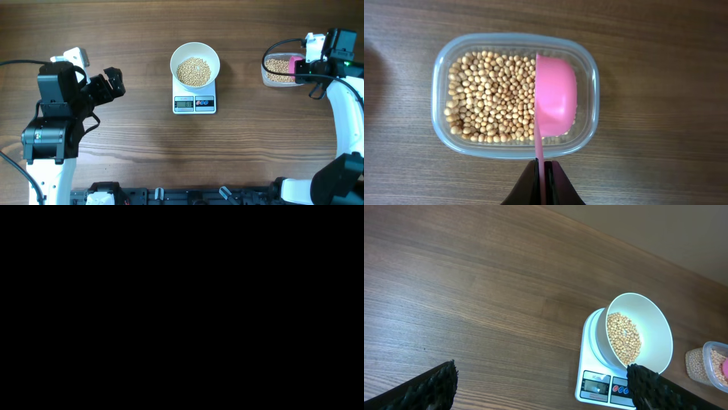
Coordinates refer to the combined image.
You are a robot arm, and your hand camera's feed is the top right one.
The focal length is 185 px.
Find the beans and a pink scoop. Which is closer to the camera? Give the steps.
Beans: at (490, 97), depth ≈ 18.5 cm
Pink scoop: at (556, 97), depth ≈ 13.3 cm
Compare the depths: 13.3 < 18.5
Closer to the camera: pink scoop
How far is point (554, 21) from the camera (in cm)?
25.8
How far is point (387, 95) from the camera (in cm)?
22.8
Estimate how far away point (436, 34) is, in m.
0.238
